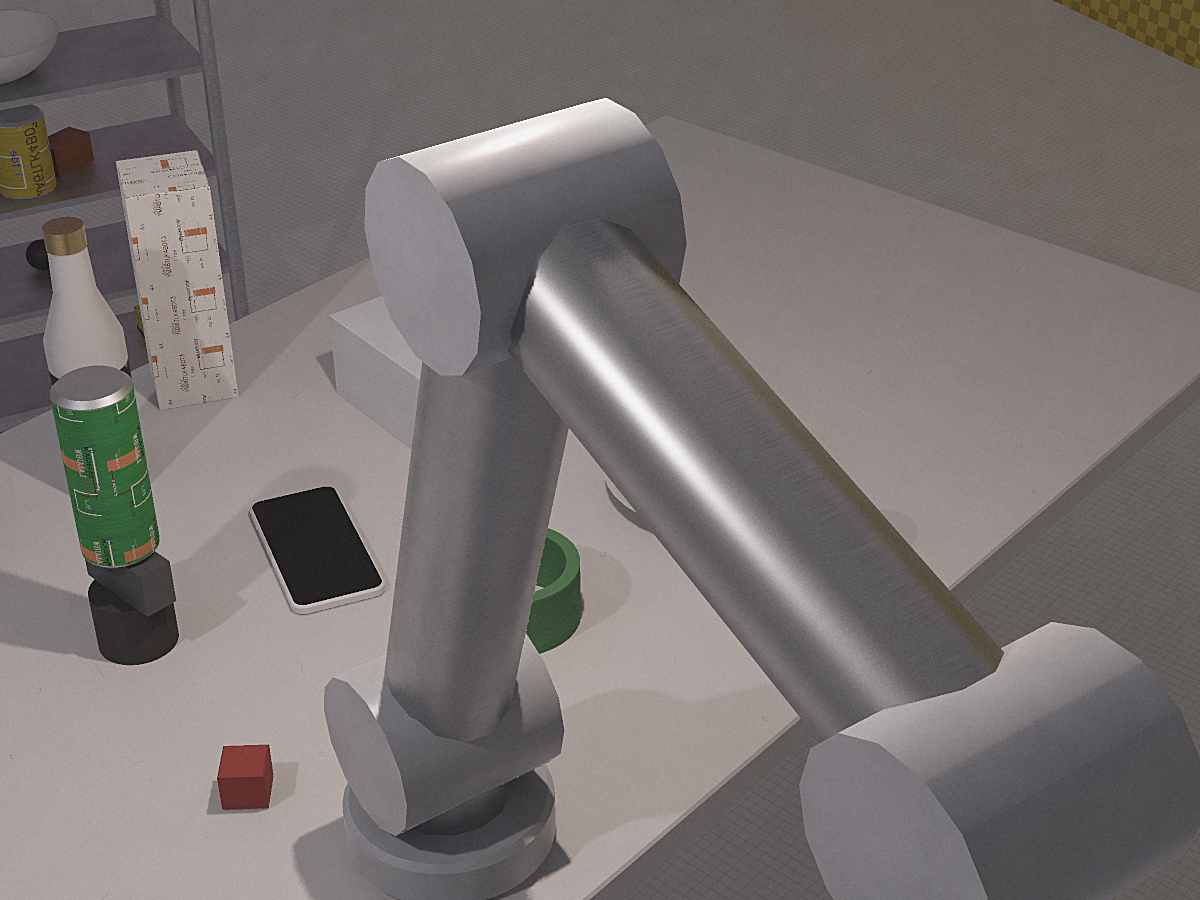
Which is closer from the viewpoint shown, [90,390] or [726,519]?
[726,519]

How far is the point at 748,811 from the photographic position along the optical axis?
7.035ft

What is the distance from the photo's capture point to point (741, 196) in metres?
1.928

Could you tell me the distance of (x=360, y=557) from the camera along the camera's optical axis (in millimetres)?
1397

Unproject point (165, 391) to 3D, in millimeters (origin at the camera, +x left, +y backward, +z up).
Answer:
(369, -1581, 50)

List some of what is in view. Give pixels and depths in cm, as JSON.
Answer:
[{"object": "box", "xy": [178, 278], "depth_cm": 153.0}, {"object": "block", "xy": [245, 777], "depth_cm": 117.1}]

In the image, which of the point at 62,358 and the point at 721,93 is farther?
the point at 721,93

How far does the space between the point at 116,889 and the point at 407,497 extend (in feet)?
1.163

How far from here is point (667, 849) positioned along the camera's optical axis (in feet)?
3.862

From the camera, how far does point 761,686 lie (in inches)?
50.47

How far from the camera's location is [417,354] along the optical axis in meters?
0.845

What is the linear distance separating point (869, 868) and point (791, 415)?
0.184 m

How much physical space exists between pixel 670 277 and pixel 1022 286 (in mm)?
1037

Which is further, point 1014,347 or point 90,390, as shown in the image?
point 1014,347

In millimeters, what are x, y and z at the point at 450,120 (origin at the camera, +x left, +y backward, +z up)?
(306, -3813, 675)

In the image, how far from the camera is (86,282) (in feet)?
4.544

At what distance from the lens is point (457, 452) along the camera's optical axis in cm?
89.4

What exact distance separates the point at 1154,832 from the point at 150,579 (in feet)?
2.580
